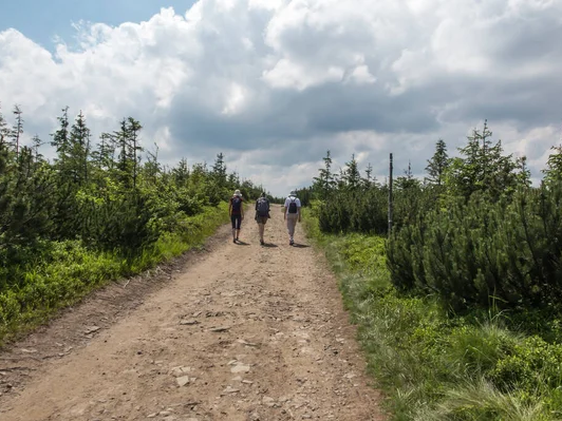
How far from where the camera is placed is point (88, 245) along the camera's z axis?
9.26m

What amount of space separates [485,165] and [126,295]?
10510 millimetres

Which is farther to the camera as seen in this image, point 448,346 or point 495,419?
point 448,346

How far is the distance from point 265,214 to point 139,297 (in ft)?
26.0

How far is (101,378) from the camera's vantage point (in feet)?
14.4

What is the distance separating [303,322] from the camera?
21.4 feet

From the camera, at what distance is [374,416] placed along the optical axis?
151 inches

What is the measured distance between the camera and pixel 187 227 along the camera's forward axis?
15171mm

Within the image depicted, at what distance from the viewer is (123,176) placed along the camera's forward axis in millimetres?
16878

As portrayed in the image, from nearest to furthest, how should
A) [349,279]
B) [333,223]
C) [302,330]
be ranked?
1. [302,330]
2. [349,279]
3. [333,223]

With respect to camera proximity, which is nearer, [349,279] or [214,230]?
[349,279]

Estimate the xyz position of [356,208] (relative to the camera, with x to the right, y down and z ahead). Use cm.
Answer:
(301, -8, 1609)

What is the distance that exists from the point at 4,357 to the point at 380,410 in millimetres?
4306

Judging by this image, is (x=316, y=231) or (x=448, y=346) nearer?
(x=448, y=346)

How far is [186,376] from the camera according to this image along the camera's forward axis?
4.46 meters

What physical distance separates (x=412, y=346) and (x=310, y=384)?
1348mm

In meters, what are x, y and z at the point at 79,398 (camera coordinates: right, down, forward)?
(-1.97, 1.84, 3.95)

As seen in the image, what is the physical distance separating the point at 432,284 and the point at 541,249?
4.82ft

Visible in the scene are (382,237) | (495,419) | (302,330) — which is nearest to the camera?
(495,419)

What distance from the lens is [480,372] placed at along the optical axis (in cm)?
390

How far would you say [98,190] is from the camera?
1413 centimetres

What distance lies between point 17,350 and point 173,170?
24.7 metres

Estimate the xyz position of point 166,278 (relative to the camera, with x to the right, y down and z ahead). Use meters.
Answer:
(-2.65, 1.57, 9.34)
